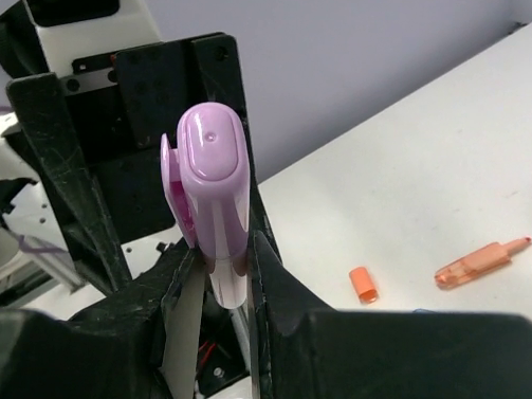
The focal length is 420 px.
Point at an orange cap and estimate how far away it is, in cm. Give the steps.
Position in the image: (363, 284)
Endpoints: (356, 268), (370, 302)
Size in the image = sqrt((370 - 356)**2 + (302 - 268)**2) = 37 px
Real size ~ 4.5 cm
Distance = focal length * real size / size in the image = 420 * 4.5 / 37 = 51.1 cm
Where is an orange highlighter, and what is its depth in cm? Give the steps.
Position in the image: (494, 255)
Endpoints: (436, 283), (530, 239)
Size in the image = sqrt((530 - 436)**2 + (283 - 239)**2) = 104 px
Real size ~ 11.5 cm
Distance = focal length * real size / size in the image = 420 * 11.5 / 104 = 46.4 cm
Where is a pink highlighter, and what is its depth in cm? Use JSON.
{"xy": [205, 173], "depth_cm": 9.4}
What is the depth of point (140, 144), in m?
0.217
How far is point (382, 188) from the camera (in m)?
0.639
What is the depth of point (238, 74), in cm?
21.1
